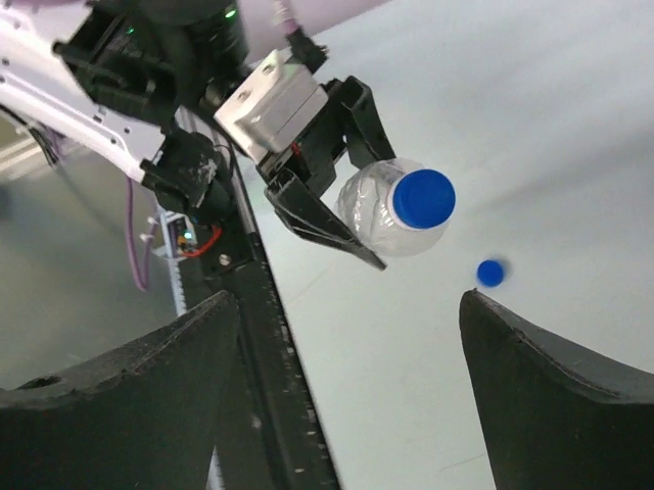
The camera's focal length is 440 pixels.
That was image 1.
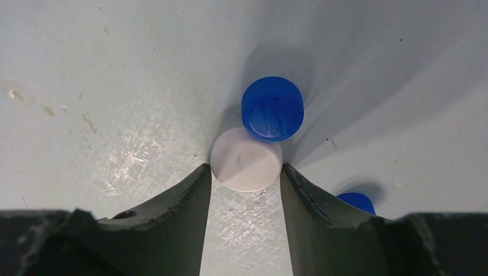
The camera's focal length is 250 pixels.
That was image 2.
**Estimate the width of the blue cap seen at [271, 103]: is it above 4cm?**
No.

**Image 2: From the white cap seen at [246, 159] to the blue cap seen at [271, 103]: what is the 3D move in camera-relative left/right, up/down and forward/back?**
1.2cm right, 2.7cm up and 2.0cm back.

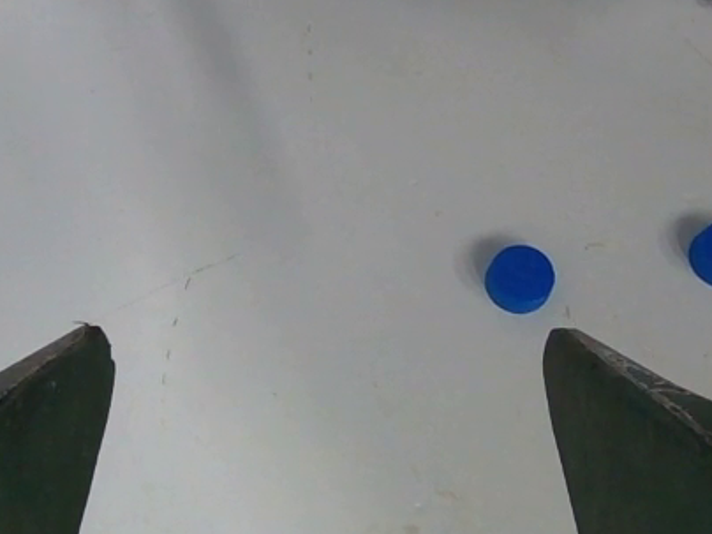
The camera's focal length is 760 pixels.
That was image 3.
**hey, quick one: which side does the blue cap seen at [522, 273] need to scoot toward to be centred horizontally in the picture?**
Left.

